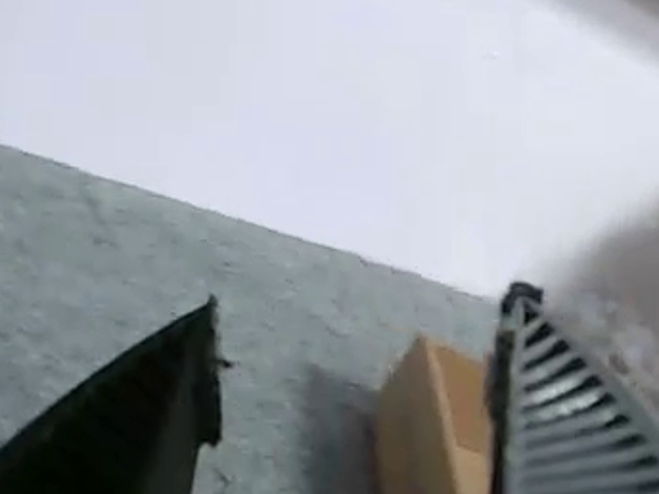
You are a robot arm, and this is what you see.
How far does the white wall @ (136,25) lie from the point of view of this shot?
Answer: 44.6 cm
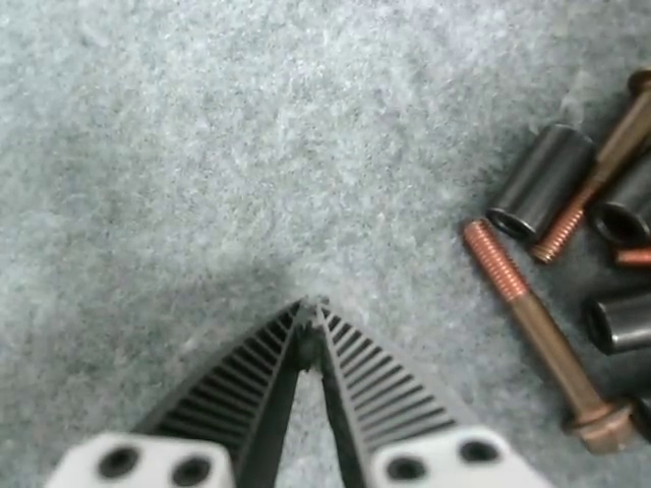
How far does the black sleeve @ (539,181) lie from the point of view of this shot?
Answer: 14.2 cm
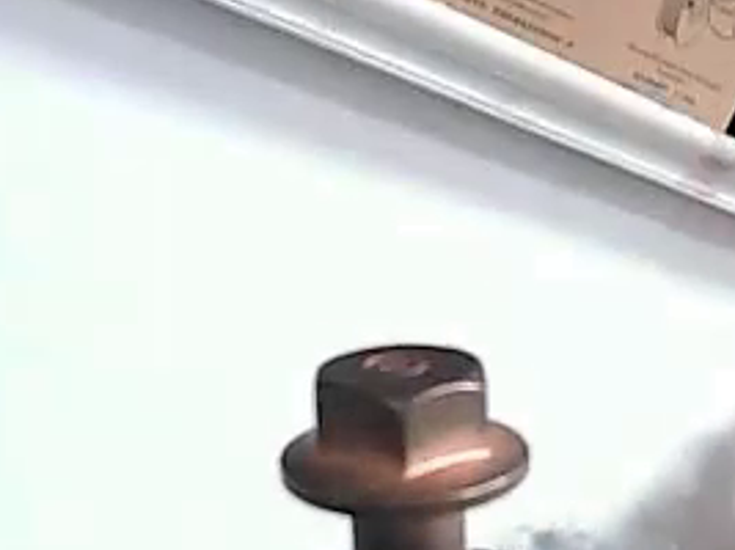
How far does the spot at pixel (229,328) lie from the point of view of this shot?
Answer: 49.7 cm
